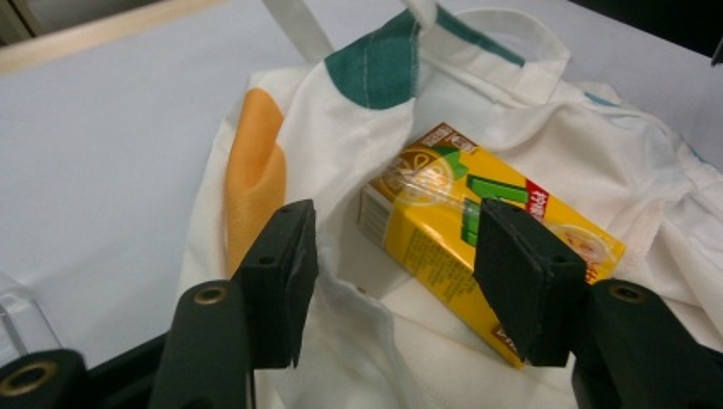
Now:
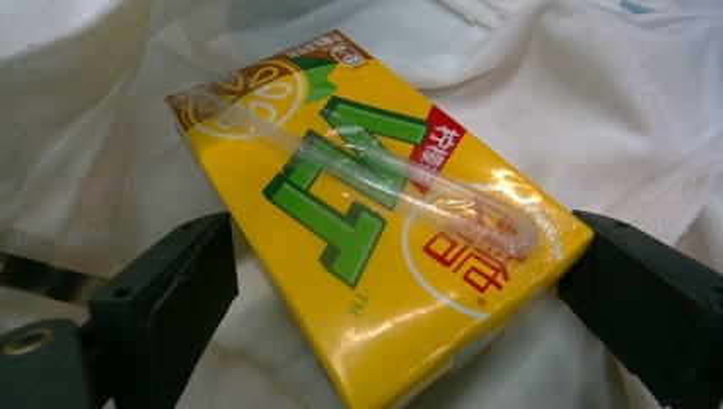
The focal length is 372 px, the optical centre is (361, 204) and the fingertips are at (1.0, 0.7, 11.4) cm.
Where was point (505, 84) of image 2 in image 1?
[532, 148]
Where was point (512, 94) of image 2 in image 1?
[539, 156]
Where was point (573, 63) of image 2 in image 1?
[580, 142]
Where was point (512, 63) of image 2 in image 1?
[539, 138]
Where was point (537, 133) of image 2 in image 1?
[563, 184]
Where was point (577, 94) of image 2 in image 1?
[583, 160]
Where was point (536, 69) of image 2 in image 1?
[551, 141]
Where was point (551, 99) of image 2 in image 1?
[565, 161]
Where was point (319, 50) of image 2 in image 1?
[443, 140]
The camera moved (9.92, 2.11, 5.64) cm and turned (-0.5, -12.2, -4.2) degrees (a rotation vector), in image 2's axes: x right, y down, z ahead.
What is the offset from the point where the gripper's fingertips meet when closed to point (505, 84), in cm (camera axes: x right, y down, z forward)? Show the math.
Match in image 1: (532, 148)
Lens distortion: small
With the camera's turn undone = (532, 148) rotated by (0.5, 12.2, 4.2) degrees = (645, 154)
Disparity in x = 645 - 505 = 140 px
Pixels from centre = 645 - 361 = 284 px
Depth = (focal length × move right - pixels from centre × move ahead) / disparity = (372 × 9.92 - 284 × 5.64) / 140 = (3690.24 - 1601.76) / 140 = 2088.48 / 140 = 14.9 cm
Right of the camera = (x - centre x) × depth / focal length = (505 - 361) × 14.9 / 372 = 5.8 cm
Down from the camera = (y - centre y) × depth / focal length = (84 - 204) × 14.9 / 372 = -4.8 cm
Offset = (right, down, depth) - fingertips = (5.8, -4.8, 14.9) - (1.0, 0.7, 11.4) = (4.8, -5.5, 3.5) cm
Between the fingers? no
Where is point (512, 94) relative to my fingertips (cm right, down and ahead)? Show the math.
Match in image 1: (539, 156)
Lens distortion: small
With the camera's turn undone = (539, 156) rotated by (0.5, 12.2, 4.2) degrees = (653, 164)
Disparity in x = 653 - 512 = 141 px
Pixels from centre = 653 - 361 = 292 px
Depth = (focal length × move right - pixels from centre × move ahead) / disparity = (372 × 9.92 - 292 × 5.64) / 141 = (3690.24 - 1646.88) / 141 = 2043.36 / 141 = 14.5 cm
Right of the camera = (x - centre x) × depth / focal length = (512 - 361) × 14.5 / 372 = 5.9 cm
Down from the camera = (y - centre y) × depth / focal length = (94 - 204) × 14.5 / 372 = -4.3 cm
Offset = (right, down, depth) - fingertips = (5.9, -4.3, 14.5) - (1.0, 0.7, 11.4) = (4.9, -5.0, 3.1) cm
Between the fingers? no
